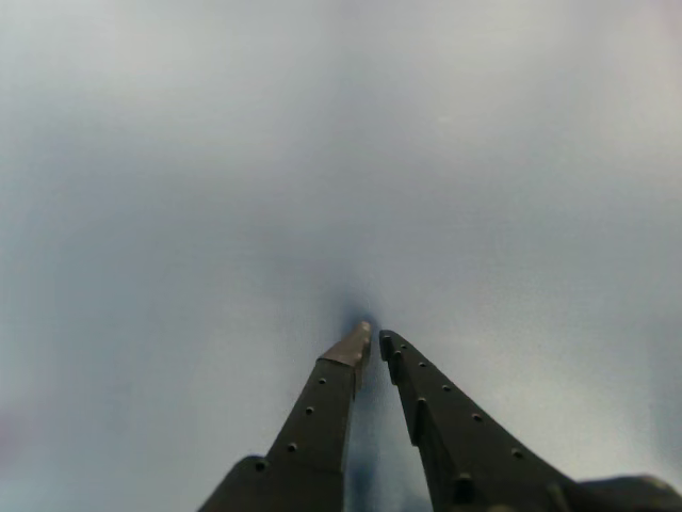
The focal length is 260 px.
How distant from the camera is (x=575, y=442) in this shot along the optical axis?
0.397ft

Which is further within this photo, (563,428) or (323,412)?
(563,428)

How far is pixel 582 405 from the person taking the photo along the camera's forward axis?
0.395 feet

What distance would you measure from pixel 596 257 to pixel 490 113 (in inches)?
3.15

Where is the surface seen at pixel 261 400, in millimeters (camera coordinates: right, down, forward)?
(-34, 68, 123)

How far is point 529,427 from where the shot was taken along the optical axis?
0.121 m

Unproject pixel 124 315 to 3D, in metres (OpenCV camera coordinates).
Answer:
(-0.098, 0.028, 0.123)

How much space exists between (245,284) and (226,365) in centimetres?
3.9

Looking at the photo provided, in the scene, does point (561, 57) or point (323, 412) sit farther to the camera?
point (561, 57)

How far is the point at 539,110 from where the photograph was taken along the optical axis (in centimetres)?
11.5

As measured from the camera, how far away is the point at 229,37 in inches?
4.61

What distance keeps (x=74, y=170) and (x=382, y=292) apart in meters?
0.154

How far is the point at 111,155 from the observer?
0.120 metres

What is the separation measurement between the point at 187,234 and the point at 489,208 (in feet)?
0.452

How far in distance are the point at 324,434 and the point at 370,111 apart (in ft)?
0.401

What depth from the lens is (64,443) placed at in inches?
4.97

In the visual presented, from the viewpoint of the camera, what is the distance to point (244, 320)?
122 millimetres

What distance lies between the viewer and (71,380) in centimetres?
12.5

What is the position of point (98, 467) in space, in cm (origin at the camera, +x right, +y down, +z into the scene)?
(-11.6, 10.4, 12.6)

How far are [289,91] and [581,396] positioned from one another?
19.3 centimetres

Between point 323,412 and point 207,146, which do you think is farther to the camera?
point 207,146
